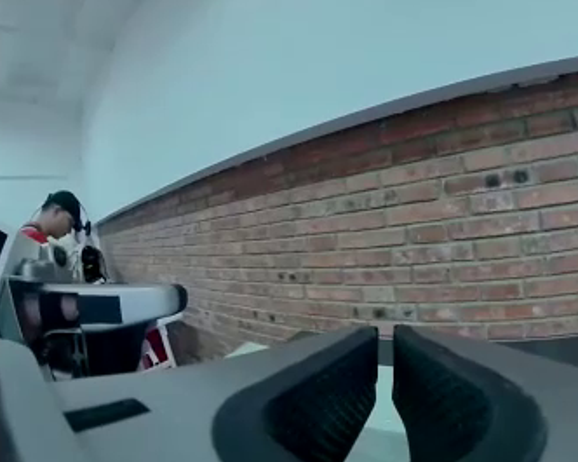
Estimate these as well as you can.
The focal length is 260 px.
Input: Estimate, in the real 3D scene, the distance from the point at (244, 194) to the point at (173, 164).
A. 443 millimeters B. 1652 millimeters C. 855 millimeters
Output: A. 443 millimeters
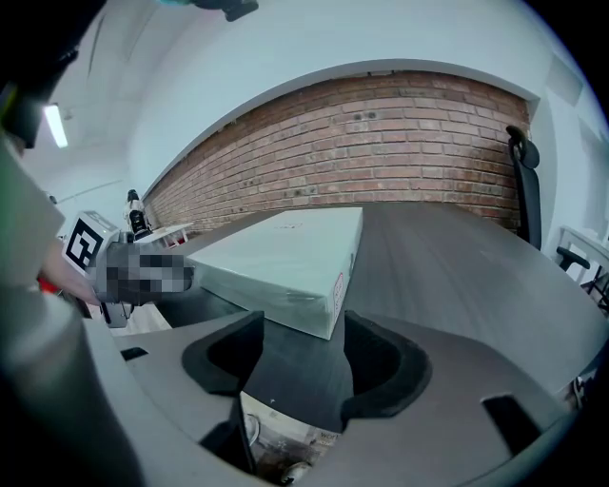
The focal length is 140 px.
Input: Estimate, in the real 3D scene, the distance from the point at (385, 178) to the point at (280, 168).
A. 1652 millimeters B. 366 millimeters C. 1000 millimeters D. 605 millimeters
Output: D. 605 millimeters
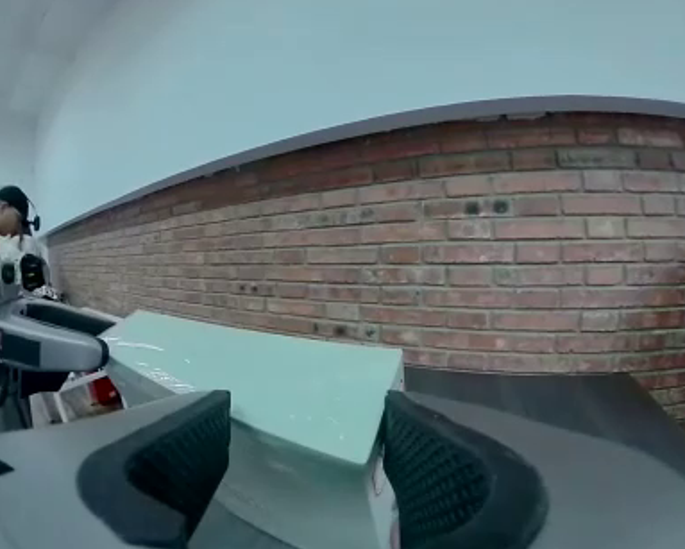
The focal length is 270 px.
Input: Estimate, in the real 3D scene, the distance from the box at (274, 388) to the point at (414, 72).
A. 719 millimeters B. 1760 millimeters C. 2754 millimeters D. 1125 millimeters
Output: A. 719 millimeters
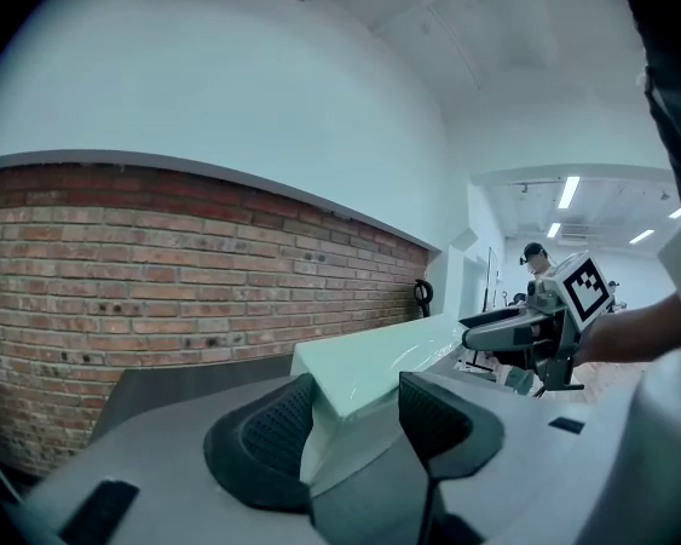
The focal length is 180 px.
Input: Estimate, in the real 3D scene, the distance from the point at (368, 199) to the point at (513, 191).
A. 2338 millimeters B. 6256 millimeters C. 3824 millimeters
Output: C. 3824 millimeters
